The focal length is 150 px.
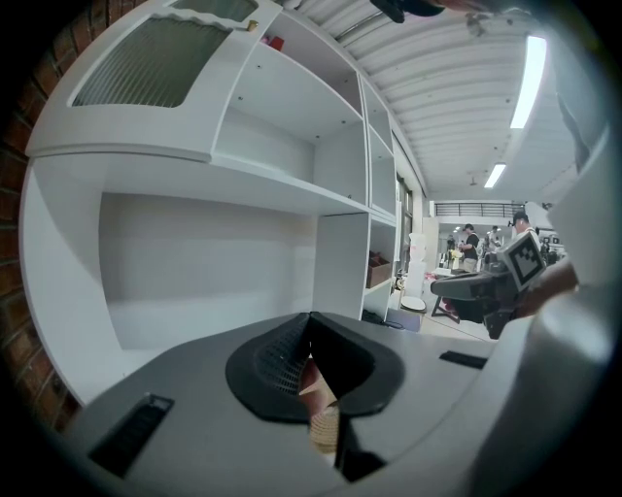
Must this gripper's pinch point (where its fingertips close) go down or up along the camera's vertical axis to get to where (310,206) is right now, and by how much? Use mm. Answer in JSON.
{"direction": "up", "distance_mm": 163}

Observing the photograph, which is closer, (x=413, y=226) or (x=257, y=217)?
(x=257, y=217)

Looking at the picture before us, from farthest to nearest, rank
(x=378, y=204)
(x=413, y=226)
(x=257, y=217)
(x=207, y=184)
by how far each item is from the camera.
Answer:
(x=413, y=226)
(x=378, y=204)
(x=257, y=217)
(x=207, y=184)

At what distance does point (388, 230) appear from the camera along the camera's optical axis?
61.8cm

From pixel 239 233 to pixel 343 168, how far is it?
0.426m

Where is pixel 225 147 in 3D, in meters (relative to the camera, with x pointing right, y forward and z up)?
(-0.250, 0.350, 0.292)

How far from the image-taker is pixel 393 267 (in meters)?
0.607

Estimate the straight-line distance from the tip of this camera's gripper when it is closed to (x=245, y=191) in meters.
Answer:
0.279

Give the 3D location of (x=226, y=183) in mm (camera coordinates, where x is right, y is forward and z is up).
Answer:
(-149, 231, 110)

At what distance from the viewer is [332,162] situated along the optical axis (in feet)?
1.639

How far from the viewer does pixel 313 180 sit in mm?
580

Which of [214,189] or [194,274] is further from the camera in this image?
[194,274]

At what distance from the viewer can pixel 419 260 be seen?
7.445ft

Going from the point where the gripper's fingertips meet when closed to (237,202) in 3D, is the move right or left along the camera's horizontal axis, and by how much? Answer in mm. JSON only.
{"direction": "left", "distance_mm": 211}

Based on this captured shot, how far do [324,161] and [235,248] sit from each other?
0.467m

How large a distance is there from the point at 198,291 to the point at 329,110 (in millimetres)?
722

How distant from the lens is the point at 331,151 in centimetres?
49.9

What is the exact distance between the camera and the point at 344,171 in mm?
462

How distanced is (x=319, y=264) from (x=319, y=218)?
0.595 ft

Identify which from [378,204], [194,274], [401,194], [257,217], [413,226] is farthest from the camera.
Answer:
[413,226]

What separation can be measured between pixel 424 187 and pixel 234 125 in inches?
186.90

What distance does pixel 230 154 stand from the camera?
365 millimetres

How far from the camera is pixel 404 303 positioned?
1.562 meters

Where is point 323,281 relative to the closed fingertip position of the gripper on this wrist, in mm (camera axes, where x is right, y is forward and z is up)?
(41, 448, -85)

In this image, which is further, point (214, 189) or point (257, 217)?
point (257, 217)

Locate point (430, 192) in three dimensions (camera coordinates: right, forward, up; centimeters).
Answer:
(382.9, 379.6, 169.9)

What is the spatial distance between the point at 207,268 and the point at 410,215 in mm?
4340
